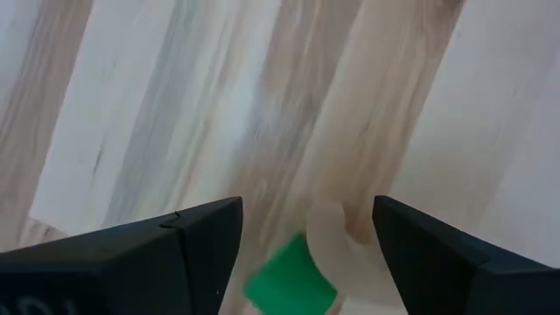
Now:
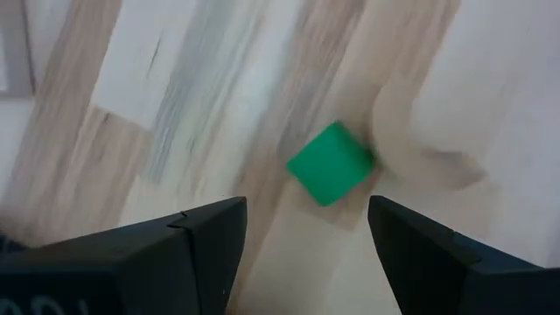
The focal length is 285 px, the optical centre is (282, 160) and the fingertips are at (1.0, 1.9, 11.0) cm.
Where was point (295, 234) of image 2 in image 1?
out of view
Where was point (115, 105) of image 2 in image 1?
[56, 218]
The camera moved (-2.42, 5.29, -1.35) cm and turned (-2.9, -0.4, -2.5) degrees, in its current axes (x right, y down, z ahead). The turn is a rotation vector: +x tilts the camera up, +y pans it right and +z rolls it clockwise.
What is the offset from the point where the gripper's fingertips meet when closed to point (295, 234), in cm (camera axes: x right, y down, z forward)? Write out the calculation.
In image 1: out of view, so can't triangulate
Depth by eye ~ 16.5 cm
Right of the camera = (x - centre x) * depth / focal length = (295 - 282) * 16.5 / 285 = 0.8 cm
Down from the camera = (y - centre y) * depth / focal length = (234 - 160) * 16.5 / 285 = 4.3 cm
Offset = (right, down, depth) - fingertips = (0.8, 4.3, 16.5) - (1.0, 1.9, 11.0) = (-0.2, 2.4, 5.5) cm
Between the fingers? no
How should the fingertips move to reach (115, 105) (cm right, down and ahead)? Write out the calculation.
In image 1: (56, 218)
Lens distortion: small
With the camera's turn undone = (56, 218) rotated by (2.9, 0.4, 2.5) degrees = (59, 193)
Parallax in y = 193 - 105 = 88 px
Pixels from centre = 193 - 160 = 33 px
Depth = (focal length * move down - pixels from centre * move ahead) / parallax = (285 * 5.29 - 33 * (-1.35)) / 88 = (1507.65 - (-44.55)) / 88 = 1552.2 / 88 = 17.6 cm
Right of the camera = (x - centre x) * depth / focal length = (115 - 282) * 17.6 / 285 = -10.3 cm
Down from the camera = (y - centre y) * depth / focal length = (105 - 160) * 17.6 / 285 = -3.4 cm
Offset = (right, down, depth) - fingertips = (-10.3, -3.4, 17.6) - (1.0, 1.9, 11.0) = (-11.3, -5.3, 6.6) cm
Between the fingers? no
